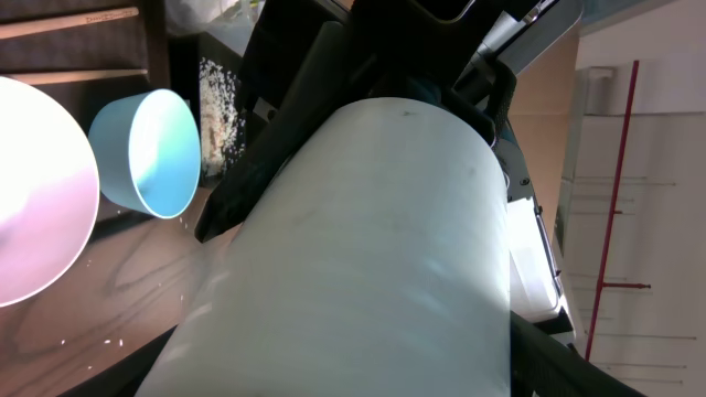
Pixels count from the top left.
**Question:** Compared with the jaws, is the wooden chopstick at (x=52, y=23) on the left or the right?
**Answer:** left

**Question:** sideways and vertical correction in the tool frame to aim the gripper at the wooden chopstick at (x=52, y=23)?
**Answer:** 223 millimetres left, then 73 millimetres up

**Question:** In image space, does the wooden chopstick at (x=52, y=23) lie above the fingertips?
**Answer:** yes

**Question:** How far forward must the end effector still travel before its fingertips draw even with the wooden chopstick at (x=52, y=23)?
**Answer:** approximately 219 millimetres

